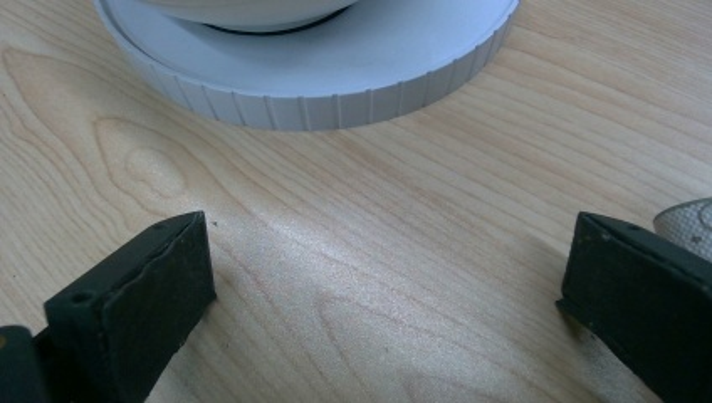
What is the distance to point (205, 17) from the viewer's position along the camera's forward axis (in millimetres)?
102

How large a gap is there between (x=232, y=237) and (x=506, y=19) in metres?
0.113

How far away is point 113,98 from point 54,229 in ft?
0.162

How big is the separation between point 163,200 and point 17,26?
10.8cm

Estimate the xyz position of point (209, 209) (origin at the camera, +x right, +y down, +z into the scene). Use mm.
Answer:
(-43, 2, 106)

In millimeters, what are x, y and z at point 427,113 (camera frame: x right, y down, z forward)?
(24, -29, 122)

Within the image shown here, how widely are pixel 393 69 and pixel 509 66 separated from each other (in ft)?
0.159

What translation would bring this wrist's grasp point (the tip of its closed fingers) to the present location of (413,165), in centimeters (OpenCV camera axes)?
(0.9, -1.8, 0.1)

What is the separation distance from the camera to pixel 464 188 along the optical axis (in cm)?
10.9

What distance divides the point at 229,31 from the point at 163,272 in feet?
0.304

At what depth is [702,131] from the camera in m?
0.119

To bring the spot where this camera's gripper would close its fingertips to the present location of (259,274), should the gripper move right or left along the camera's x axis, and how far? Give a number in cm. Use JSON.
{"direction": "left", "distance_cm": 3.4}

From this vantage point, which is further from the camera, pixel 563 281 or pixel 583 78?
pixel 583 78

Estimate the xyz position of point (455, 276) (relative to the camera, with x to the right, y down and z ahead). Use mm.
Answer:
(27, 20, 97)

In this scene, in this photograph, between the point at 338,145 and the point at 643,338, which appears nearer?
the point at 643,338

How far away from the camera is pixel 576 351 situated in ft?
0.290

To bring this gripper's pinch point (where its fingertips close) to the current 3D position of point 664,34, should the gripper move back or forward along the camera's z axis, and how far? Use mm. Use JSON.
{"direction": "forward", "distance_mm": 28}

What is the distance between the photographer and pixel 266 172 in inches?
4.41

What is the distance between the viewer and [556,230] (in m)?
0.103

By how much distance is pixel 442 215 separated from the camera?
0.345 feet

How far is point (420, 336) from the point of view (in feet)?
0.296

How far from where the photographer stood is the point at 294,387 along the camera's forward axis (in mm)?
85

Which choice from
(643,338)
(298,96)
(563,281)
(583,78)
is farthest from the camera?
(583,78)

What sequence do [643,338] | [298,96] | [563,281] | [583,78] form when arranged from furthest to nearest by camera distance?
[583,78] → [298,96] → [563,281] → [643,338]

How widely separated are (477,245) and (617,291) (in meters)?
0.035

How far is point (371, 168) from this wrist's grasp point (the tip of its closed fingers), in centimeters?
1.7

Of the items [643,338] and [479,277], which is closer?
[643,338]
